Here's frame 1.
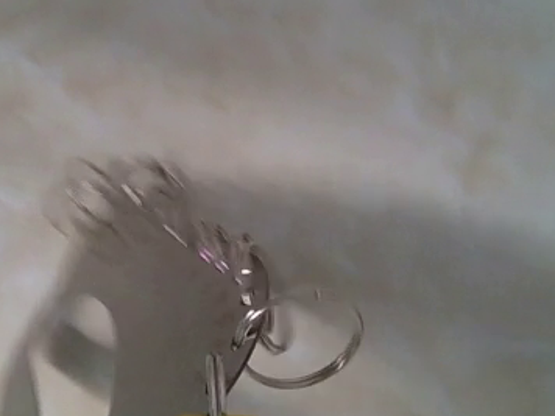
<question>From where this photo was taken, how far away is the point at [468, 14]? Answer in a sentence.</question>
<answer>In camera coordinates, the point at [468, 14] has a depth of 227 mm.</answer>
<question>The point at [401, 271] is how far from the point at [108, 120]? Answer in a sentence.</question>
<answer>The direct distance between the point at [108, 120] and the point at [401, 271] works out to 140 mm.</answer>
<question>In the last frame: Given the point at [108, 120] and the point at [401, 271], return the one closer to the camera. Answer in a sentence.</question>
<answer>Of the two, the point at [108, 120] and the point at [401, 271], the one nearest the camera is the point at [401, 271].</answer>
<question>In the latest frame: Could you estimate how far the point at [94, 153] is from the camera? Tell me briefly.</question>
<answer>The point at [94, 153] is at a depth of 252 mm.</answer>
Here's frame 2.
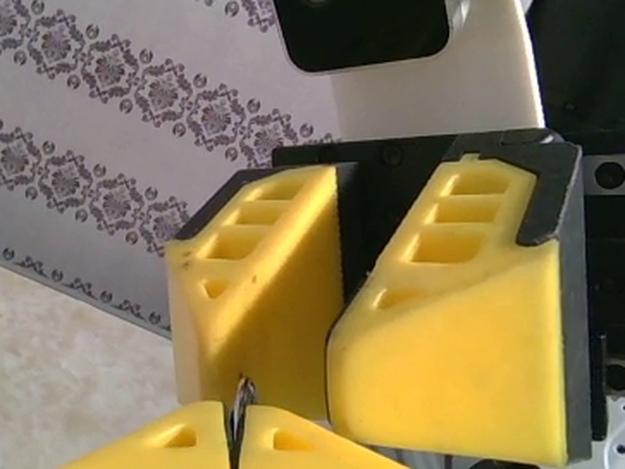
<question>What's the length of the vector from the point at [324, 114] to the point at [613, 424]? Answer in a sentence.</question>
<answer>The 3D distance between the point at [324, 114] and the point at [613, 424] comes to 382 mm.</answer>
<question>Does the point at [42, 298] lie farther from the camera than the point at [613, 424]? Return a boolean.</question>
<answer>true</answer>
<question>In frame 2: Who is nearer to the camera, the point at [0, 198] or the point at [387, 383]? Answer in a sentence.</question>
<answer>Of the two, the point at [0, 198] and the point at [387, 383], the one nearest the camera is the point at [387, 383].</answer>
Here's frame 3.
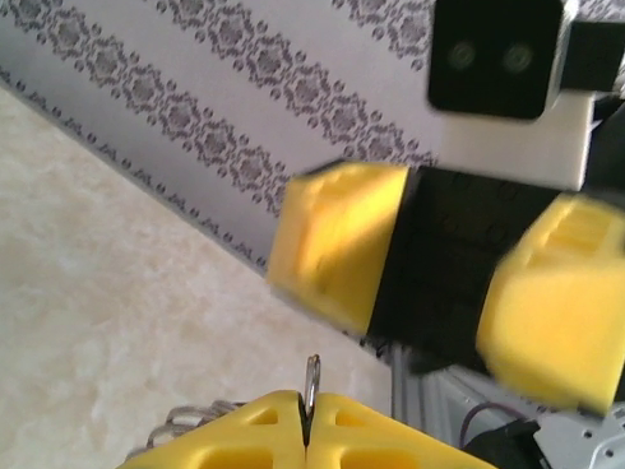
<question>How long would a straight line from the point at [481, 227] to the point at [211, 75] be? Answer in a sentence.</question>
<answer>The straight-line distance between the point at [481, 227] and the point at [211, 75] is 550 mm.</answer>
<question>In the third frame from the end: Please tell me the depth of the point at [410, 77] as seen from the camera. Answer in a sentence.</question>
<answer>The estimated depth of the point at [410, 77] from the camera is 222 mm.</answer>
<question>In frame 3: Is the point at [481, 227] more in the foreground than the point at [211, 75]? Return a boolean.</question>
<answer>true</answer>
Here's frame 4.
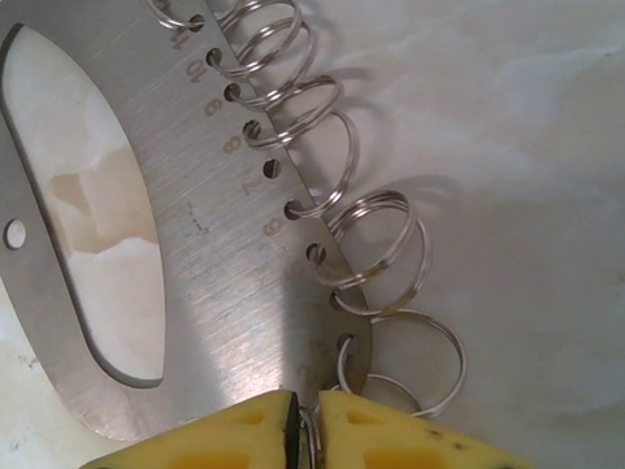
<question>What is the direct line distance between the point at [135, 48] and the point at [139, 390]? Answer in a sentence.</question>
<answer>A string stretched from the point at [135, 48] to the point at [139, 390] would measure 83 mm.</answer>
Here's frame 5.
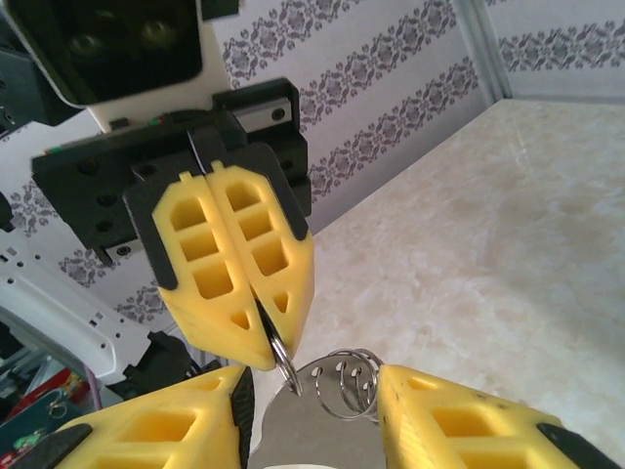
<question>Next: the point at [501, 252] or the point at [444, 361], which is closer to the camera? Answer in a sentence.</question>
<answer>Of the two, the point at [501, 252] and the point at [444, 361], the one nearest the camera is the point at [444, 361].</answer>
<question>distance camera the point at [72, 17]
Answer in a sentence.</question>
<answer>The photo places the point at [72, 17] at a depth of 92 mm.</answer>
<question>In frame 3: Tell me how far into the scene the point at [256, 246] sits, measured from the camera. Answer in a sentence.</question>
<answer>The z-distance from the camera to the point at [256, 246] is 732 mm.</answer>
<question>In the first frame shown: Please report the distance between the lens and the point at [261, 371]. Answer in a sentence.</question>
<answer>Relative to the camera, the point at [261, 371] sits at a depth of 191 mm.</answer>
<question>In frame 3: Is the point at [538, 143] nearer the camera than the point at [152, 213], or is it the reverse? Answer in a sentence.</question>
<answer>Of the point at [538, 143] and the point at [152, 213], the one in front from the camera's view is the point at [538, 143].</answer>
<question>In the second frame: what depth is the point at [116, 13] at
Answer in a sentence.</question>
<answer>The range from the camera to the point at [116, 13] is 644 mm.</answer>
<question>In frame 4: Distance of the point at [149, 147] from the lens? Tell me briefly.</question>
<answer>The depth at the point at [149, 147] is 122 mm.</answer>
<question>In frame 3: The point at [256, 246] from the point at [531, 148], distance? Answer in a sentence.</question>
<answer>The 3D distance between the point at [256, 246] and the point at [531, 148] comes to 582 mm.</answer>
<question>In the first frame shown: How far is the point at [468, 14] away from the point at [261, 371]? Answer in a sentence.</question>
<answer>The point at [261, 371] lies at a distance from the point at [468, 14] of about 144 mm.</answer>
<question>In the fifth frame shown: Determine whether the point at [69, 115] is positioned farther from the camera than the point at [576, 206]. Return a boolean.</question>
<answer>false</answer>
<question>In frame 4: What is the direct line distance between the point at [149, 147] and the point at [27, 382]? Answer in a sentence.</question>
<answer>Measured point to point, the point at [149, 147] and the point at [27, 382] are 66 mm apart.</answer>
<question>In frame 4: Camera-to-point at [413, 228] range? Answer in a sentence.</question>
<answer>The distance from the camera to the point at [413, 228] is 102 mm.</answer>
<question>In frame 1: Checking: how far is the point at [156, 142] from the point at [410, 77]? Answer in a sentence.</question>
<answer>The Euclidean distance from the point at [156, 142] to the point at [410, 77] measures 100 mm.</answer>
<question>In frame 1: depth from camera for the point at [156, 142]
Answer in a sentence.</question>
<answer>From the lens, the point at [156, 142] is about 244 mm away.</answer>
